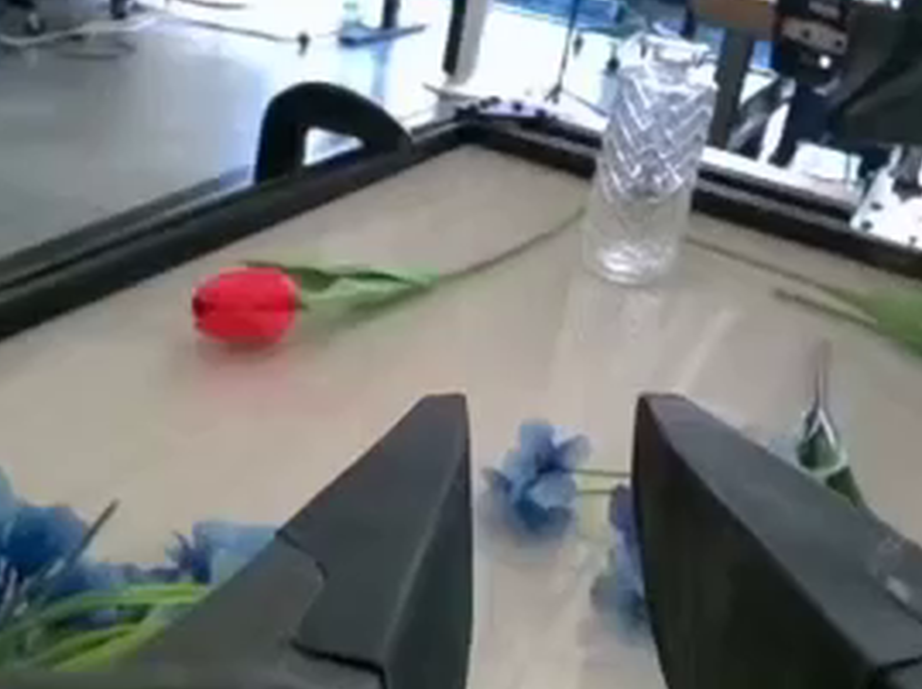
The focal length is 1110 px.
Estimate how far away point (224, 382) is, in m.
0.464
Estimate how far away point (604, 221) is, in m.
0.637
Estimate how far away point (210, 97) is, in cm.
378.9
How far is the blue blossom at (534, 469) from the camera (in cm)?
44.0
